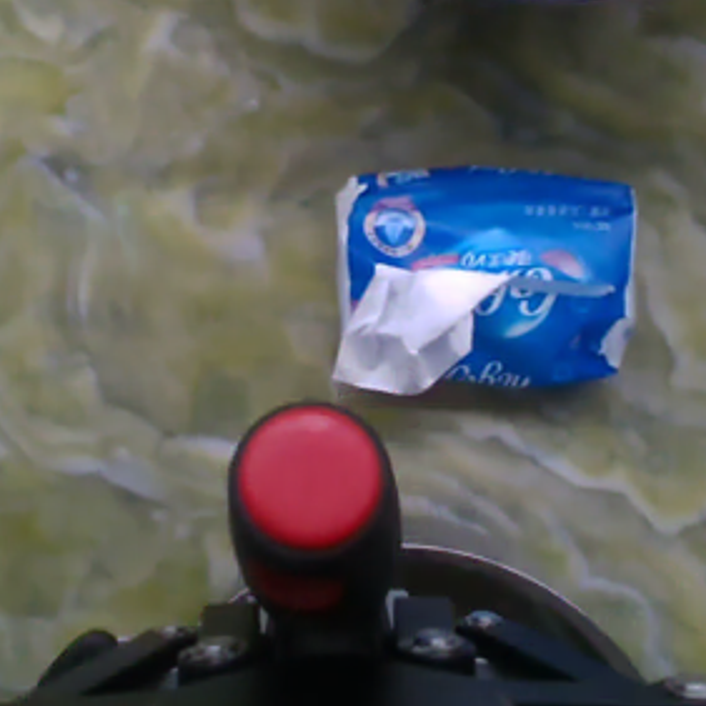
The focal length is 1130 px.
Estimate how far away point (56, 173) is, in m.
0.614
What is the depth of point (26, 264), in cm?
61.6
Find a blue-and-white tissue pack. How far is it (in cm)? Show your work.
Location: (484, 251)
Opposite edges: (339, 277), (629, 285)
Span in pixels = sqrt((629 - 339)^2 + (285 - 277)^2) = 290 px
Physical span ≈ 14.1 cm
Distance from the camera = focal length * physical span / span in pixels = 1130 * 14.1 / 290 = 54.9 cm
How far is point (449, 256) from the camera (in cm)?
55.0
